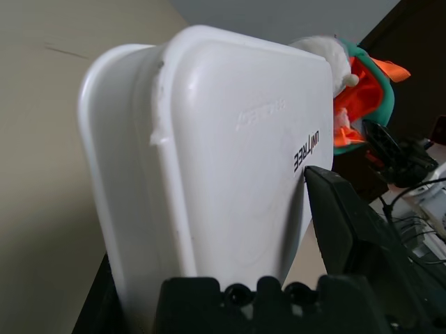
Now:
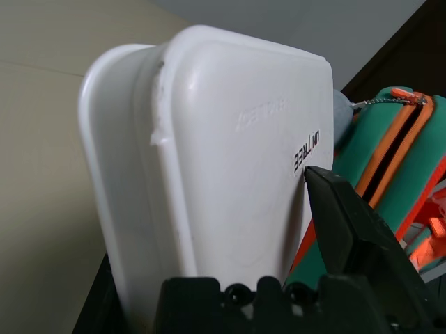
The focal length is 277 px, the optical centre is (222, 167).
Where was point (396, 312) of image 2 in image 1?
on the gripper
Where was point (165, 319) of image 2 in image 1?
on the gripper
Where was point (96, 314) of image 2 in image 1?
on the gripper
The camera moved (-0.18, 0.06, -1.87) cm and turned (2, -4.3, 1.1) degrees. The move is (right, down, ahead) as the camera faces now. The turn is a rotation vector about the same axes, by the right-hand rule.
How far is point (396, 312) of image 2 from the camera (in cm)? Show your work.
Match in image 1: it moves with the camera, so can't triangulate
Estimated depth ≈ 6.8 cm
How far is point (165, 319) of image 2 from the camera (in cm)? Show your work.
Match in image 1: it moves with the camera, so can't triangulate
Estimated depth ≈ 5.4 cm
